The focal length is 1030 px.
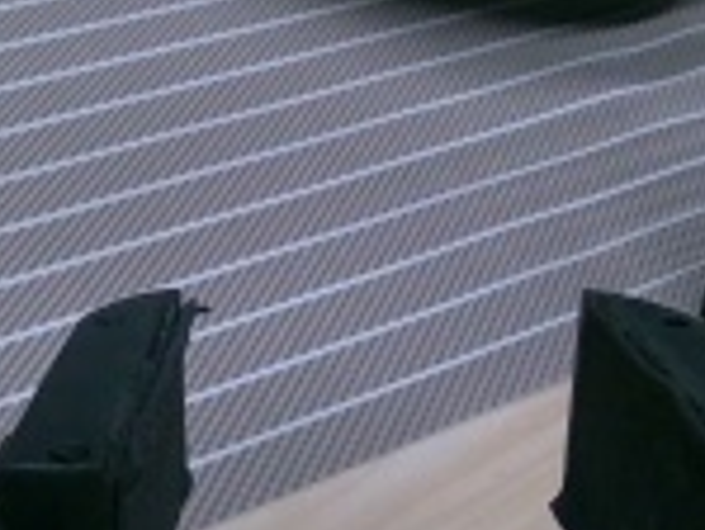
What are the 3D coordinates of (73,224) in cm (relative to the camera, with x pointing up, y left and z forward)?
(0.8, 5.9, 21.5)

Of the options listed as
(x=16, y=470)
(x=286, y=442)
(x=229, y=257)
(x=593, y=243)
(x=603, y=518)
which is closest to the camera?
(x=16, y=470)

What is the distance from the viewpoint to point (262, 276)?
0.712 ft

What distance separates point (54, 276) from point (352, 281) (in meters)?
0.062

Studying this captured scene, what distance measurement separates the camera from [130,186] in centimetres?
22.4

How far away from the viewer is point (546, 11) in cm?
28.3

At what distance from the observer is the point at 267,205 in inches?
8.97

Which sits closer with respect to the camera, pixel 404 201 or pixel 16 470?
pixel 16 470

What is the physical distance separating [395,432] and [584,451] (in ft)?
0.345

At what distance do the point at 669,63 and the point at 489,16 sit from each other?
0.049 meters

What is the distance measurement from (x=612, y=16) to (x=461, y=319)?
0.114 metres

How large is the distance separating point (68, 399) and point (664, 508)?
0.162 feet

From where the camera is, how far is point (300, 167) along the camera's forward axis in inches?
9.29

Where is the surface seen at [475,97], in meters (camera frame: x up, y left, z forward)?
(0.041, -0.030, 0.260)

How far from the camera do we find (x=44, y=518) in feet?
0.237

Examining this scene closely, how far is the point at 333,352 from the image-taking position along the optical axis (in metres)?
0.210

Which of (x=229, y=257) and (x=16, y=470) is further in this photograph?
(x=229, y=257)

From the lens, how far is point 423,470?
0.650 feet

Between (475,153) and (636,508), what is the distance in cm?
16.7

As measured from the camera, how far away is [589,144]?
0.843 feet

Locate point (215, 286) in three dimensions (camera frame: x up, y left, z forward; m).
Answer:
(-0.005, 0.029, 0.213)

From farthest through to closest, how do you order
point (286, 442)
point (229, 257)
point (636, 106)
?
point (636, 106)
point (229, 257)
point (286, 442)

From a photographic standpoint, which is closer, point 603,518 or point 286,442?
point 603,518
